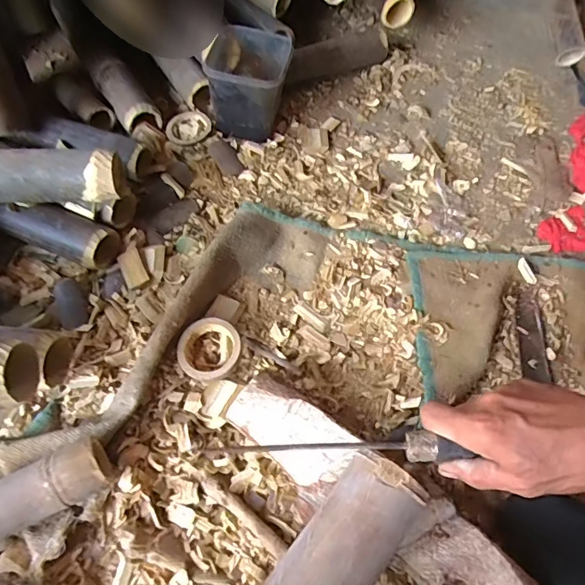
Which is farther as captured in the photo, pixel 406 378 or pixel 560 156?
pixel 560 156

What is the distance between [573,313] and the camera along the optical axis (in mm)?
601

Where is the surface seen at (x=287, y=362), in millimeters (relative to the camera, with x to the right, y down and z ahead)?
(-6, 83, 547)

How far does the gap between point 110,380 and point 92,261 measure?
15.2cm

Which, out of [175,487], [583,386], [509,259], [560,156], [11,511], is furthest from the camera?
[560,156]

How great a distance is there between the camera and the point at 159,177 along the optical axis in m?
0.673

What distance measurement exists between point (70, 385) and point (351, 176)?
1.593 ft

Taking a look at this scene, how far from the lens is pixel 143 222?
0.640 meters

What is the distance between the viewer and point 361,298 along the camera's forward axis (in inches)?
23.59

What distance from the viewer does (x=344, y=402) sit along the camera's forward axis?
53.9 centimetres

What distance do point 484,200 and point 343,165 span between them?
0.729 ft

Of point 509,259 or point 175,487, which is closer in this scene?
point 175,487

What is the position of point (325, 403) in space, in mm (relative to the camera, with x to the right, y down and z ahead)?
(38, 128, 532)

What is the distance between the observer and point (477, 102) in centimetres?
81.2

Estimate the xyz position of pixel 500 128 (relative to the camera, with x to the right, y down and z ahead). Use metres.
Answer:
(0.351, -0.277, 0.779)

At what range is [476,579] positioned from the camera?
401mm

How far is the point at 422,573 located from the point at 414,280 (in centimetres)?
33.6

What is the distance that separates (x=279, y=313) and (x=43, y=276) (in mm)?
310

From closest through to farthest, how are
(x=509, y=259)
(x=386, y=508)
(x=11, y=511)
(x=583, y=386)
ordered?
(x=386, y=508)
(x=11, y=511)
(x=583, y=386)
(x=509, y=259)

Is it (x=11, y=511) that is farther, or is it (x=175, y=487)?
(x=175, y=487)

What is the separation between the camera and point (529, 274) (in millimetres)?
622

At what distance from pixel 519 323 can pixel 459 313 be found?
77 millimetres

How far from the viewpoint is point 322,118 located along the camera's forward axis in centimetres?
77.5
